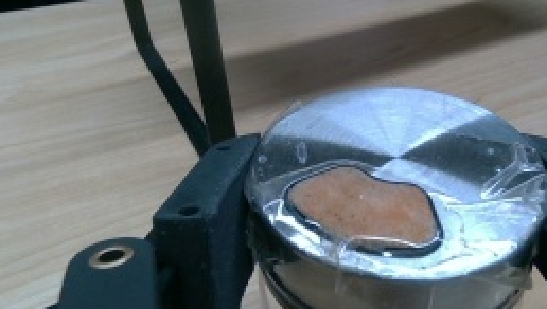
What's the depth of the surface at (157, 187) in this frame?
Its depth is about 0.238 m.

What's the depth of the surface at (107, 170) in this frame?
Its depth is about 0.250 m.

What's the depth of the surface at (541, 79) in this frame?
Its depth is about 0.276 m.

What's the depth of the surface at (81, 39) in this frame?
Its depth is about 0.375 m.

What's the depth of the surface at (104, 153) in this frame?
Its depth is about 0.262 m.

What's the depth of the surface at (355, 58) in this frame?
Its depth is about 0.308 m.

What is the distance between the surface at (408, 79) and the surface at (541, 79), measured point to point?
roughly 0.089 m

Please tell me the depth of the surface at (408, 79) as seen from the camera.
0.284 m from the camera.

